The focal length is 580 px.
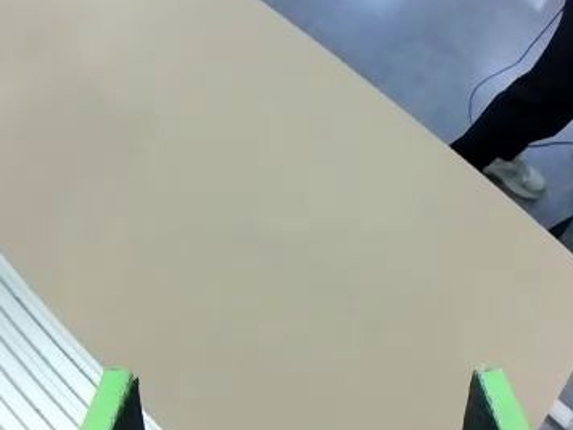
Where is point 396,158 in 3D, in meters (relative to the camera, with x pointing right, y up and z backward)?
(0.167, 0.086, -0.872)

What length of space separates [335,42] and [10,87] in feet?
5.073

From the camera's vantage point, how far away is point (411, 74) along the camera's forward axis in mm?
2156

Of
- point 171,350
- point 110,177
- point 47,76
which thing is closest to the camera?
point 171,350

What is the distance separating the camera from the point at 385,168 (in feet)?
2.825

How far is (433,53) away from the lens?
7.324 feet

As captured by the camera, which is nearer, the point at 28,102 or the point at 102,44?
the point at 28,102

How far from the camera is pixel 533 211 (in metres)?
1.969

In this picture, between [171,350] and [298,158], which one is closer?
[171,350]

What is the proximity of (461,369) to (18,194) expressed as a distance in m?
0.651

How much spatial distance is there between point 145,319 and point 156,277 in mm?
58

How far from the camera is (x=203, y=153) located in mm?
826

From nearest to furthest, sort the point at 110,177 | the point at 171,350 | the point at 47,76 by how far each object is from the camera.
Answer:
the point at 171,350 < the point at 110,177 < the point at 47,76

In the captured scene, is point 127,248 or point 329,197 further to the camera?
point 329,197

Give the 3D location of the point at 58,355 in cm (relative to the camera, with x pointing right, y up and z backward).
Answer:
(-33.7, -20.5, -80.2)

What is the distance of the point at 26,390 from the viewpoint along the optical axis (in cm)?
76.9

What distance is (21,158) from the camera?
0.780 metres

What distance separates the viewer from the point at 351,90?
3.012ft

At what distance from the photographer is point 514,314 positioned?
2.578 feet

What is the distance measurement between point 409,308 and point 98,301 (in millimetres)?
408

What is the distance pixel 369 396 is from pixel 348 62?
164.7 cm

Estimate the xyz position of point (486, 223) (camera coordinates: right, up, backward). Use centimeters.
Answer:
(30.2, -1.1, -84.7)

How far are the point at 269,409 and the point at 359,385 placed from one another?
119 mm
